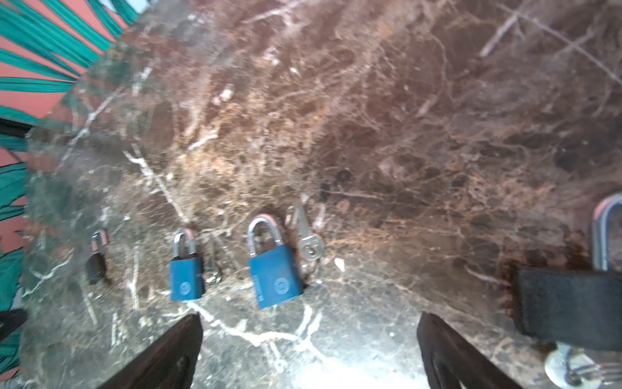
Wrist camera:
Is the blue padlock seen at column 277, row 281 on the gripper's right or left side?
left
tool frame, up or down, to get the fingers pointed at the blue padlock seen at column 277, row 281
down
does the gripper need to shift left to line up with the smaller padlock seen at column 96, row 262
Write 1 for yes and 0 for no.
1
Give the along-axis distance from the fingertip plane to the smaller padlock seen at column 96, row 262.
approximately 17 cm
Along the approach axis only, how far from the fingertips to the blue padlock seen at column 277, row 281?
approximately 5 cm
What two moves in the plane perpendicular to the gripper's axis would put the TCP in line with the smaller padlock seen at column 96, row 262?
29 cm to the left and 11 cm down
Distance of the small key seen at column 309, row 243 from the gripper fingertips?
approximately 7 cm
